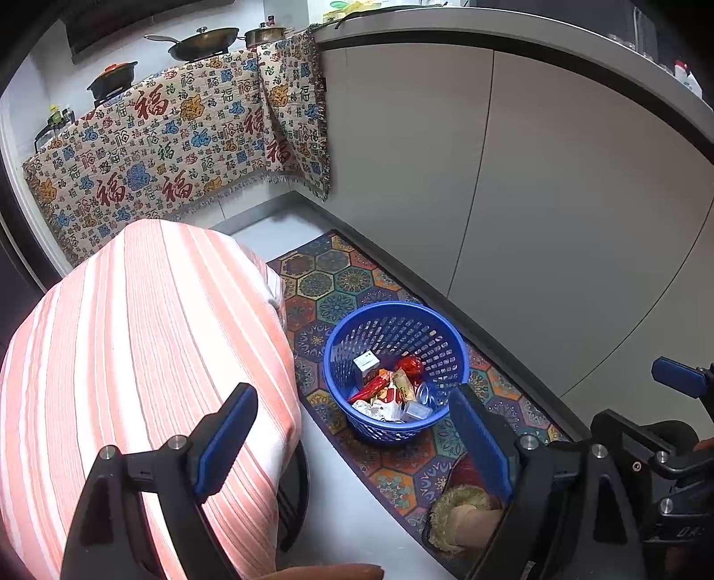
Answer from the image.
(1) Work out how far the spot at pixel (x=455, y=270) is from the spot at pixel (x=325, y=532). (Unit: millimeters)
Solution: My estimate is 698 mm.
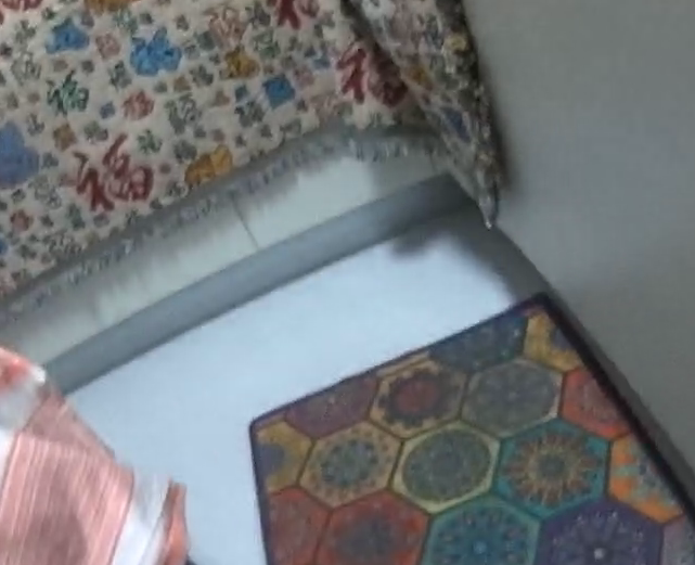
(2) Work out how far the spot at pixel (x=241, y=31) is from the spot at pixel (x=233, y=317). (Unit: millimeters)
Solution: My estimate is 509 mm.
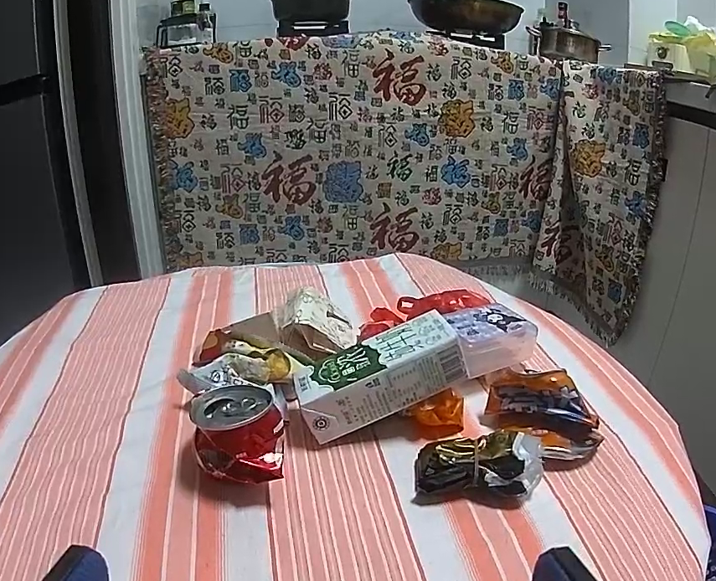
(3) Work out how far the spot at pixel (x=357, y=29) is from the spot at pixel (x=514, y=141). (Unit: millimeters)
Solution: My estimate is 728 mm.
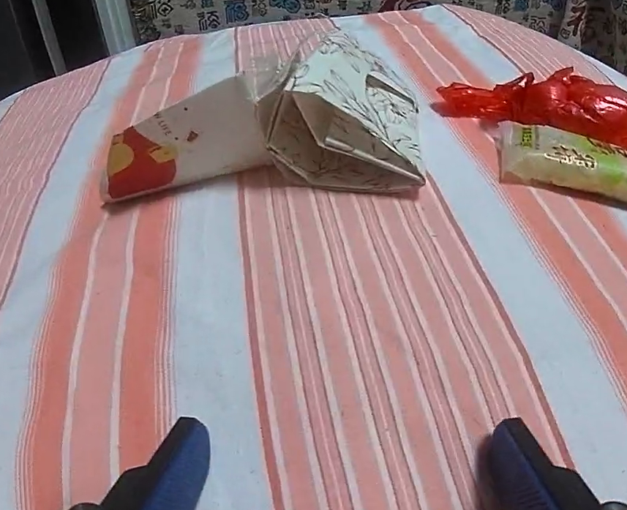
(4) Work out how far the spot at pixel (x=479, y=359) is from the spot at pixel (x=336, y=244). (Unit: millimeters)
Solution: My estimate is 69 mm.
